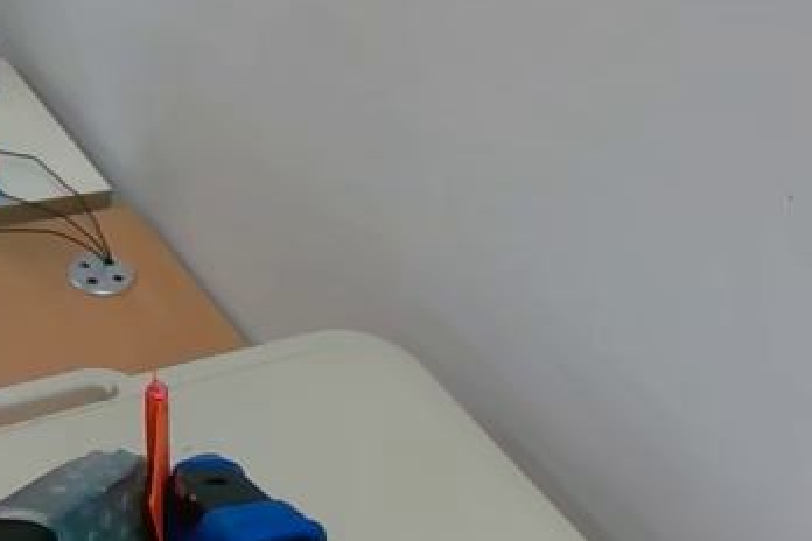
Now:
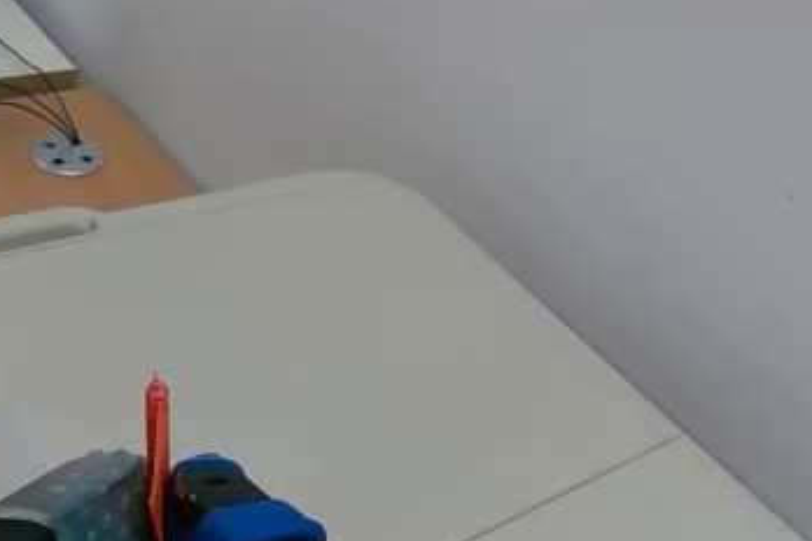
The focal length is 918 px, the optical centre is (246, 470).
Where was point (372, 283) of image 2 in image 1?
[359, 439]
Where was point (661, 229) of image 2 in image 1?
[620, 394]
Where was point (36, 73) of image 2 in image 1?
[73, 195]
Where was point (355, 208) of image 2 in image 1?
[349, 366]
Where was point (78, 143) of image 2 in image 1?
[110, 263]
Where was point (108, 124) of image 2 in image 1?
[139, 244]
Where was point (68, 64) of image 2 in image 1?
[104, 184]
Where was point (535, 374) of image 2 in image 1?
[501, 527]
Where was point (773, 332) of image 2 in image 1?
[716, 493]
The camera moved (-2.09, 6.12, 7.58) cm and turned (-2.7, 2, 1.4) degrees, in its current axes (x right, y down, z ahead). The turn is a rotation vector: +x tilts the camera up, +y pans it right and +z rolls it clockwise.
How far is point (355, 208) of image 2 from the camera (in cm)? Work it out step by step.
In image 1: (349, 366)
Lens distortion: small
Without the rotation = (349, 366) rotated by (2.7, -2, -1.4) degrees = (314, 320)
Parallax in y = 320 - 208 = 112 px
Pixels from centre = 320 - 470 = -150 px
Depth = (focal length * move down - pixels from centre * move ahead) / parallax = (918 * 6.12 - (-150) * 7.58) / 112 = (5618.16 - (-1137)) / 112 = 6755.16 / 112 = 60.3 cm
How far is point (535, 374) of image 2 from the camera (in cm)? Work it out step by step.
In image 1: (501, 527)
Lens distortion: small
Without the rotation = (501, 527) rotated by (2.7, -2, -1.4) degrees = (467, 478)
Parallax in y = 478 - 374 = 104 px
Pixels from centre = 478 - 470 = 8 px
Depth = (focal length * move down - pixels from centre * move ahead) / parallax = (918 * 6.12 - 8 * 7.58) / 104 = (5618.16 - 60.64) / 104 = 5557.52 / 104 = 53.4 cm
